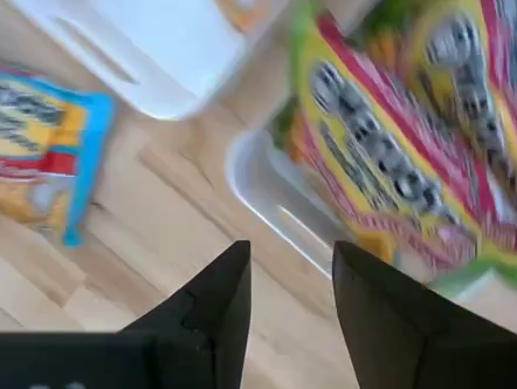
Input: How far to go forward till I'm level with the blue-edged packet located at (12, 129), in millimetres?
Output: 160 millimetres
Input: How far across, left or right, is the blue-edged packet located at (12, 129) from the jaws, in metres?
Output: left 0.178 metres
